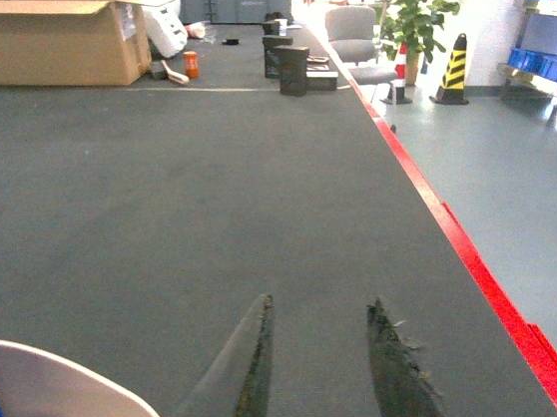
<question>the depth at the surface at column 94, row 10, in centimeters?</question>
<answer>116.0 cm</answer>
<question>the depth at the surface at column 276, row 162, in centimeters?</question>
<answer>82.5 cm</answer>
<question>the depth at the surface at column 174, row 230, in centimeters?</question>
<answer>60.2 cm</answer>
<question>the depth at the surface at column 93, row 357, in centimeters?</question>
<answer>39.7 cm</answer>
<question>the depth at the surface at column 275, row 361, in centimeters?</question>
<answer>39.0 cm</answer>
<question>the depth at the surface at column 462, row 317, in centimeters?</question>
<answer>44.6 cm</answer>
